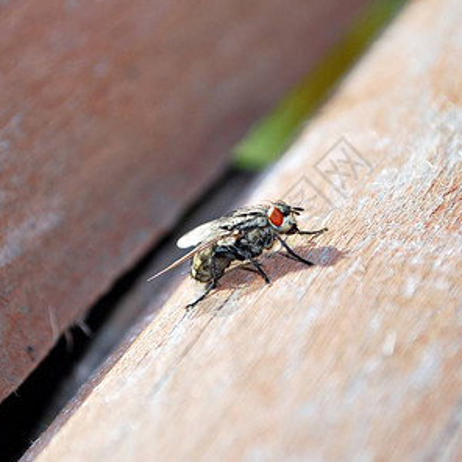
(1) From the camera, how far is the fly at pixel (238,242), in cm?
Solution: 8.5 cm
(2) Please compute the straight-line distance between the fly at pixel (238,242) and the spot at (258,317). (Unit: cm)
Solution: 2.2 cm
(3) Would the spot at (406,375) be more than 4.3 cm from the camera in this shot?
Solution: yes
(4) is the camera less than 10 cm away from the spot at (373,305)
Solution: yes
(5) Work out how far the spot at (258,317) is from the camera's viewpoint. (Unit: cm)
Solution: 6.4 cm
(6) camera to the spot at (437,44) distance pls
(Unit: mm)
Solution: 93 mm
